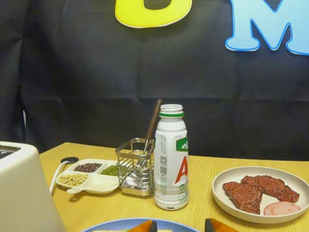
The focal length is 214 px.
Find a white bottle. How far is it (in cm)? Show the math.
Pixel: (171, 162)
Opposite edges: (153, 156), (187, 156)
Apparent size = 187 - 153 = 34 px
Physical size: about 5.4 cm
Distance = focal length * physical size / apparent size = 214 * 5.4 / 34 = 34.0 cm
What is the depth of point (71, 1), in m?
0.600
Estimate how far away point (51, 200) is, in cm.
21.9
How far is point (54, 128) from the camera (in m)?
0.742
